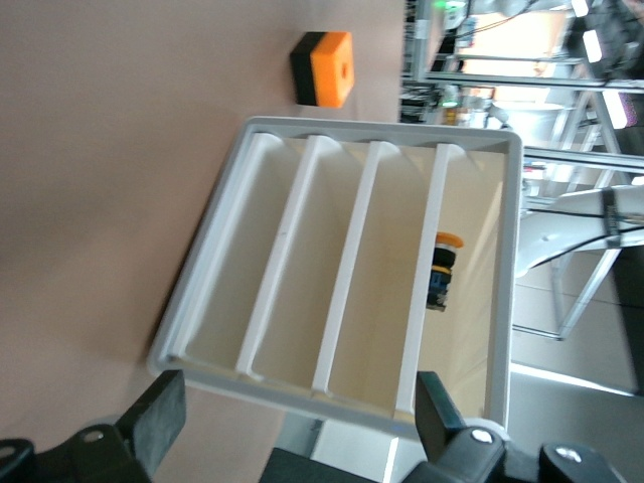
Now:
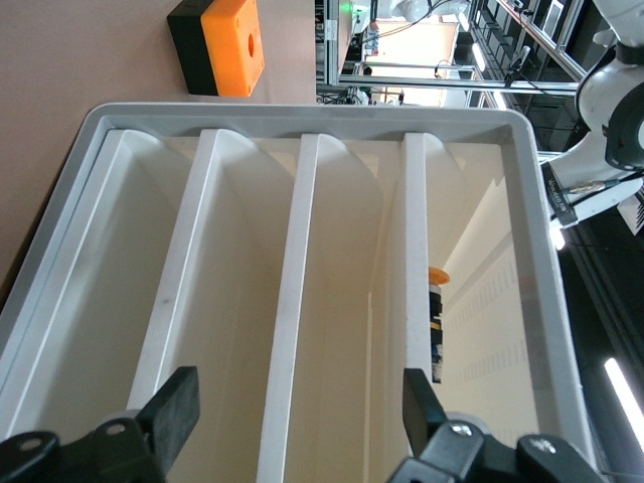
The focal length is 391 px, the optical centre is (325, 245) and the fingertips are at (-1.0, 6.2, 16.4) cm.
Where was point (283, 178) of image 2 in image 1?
[357, 169]
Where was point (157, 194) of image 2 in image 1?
[277, 175]
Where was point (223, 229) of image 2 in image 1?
[316, 200]
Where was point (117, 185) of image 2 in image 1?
[255, 169]
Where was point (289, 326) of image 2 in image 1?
[346, 273]
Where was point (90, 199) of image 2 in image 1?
[240, 178]
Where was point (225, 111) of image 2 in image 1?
[324, 124]
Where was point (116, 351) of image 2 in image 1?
[245, 274]
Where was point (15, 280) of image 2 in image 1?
[197, 233]
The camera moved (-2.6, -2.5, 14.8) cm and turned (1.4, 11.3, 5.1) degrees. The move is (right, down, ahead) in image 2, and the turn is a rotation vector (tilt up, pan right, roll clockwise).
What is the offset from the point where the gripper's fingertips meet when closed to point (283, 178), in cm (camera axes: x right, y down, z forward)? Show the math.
In image 1: (357, 169)
Lens distortion: small, but there's too little parallax to triangulate reliably
Depth by eye ≈ 30.1 cm
Right of the camera = (x − centre x) × depth / focal length = (283 − 325) × 30.1 / 391 = -3.2 cm
Down from the camera = (y − centre y) × depth / focal length = (178 − 245) × 30.1 / 391 = -5.2 cm
From the fingertips = (right, down, depth) − fingertips = (-3.2, -5.2, 30.1) − (-1.0, 6.2, 16.4) = (-2.2, -11.4, 13.7) cm
Between the fingers? no
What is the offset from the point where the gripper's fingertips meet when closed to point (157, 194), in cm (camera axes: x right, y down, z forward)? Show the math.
In image 1: (277, 175)
Lens distortion: small
With the camera's turn undone = (277, 175) rotated by (-1.4, -11.3, -5.1) degrees = (190, 190)
Shift in x = 190 − 157 = 33 px
Pixels from centre = 190 − 325 = -135 px
Depth = (focal length × move right − pixels from centre × move ahead) / shift = (391 × (-2.6) − (-135) × 14.8) / 33 = (-1016.6 − (-1998)) / 33 = 981.4 / 33 = 29.7 cm
Right of the camera = (x − centre x) × depth / focal length = (157 − 325) × 29.7 / 391 = -12.8 cm
Down from the camera = (y − centre y) × depth / focal length = (194 − 245) × 29.7 / 391 = -3.9 cm
From the fingertips = (right, down, depth) − fingertips = (-12.8, -3.9, 29.7) − (-1.0, 6.2, 16.4) = (-11.8, -10.1, 13.3) cm
Between the fingers? no
